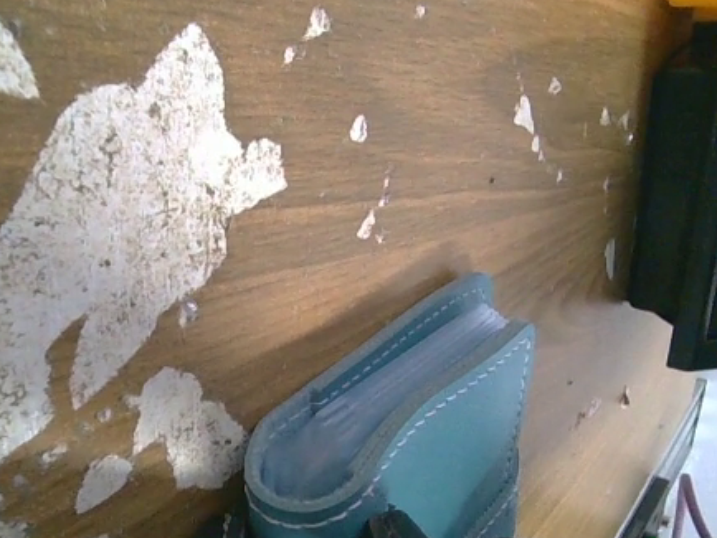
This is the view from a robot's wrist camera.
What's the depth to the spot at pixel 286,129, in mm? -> 89 mm
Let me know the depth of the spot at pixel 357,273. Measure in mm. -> 110 mm
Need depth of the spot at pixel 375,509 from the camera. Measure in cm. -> 9.0 cm
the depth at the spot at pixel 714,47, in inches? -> 9.4 in
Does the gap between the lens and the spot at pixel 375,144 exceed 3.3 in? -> yes
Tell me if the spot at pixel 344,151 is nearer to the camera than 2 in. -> no
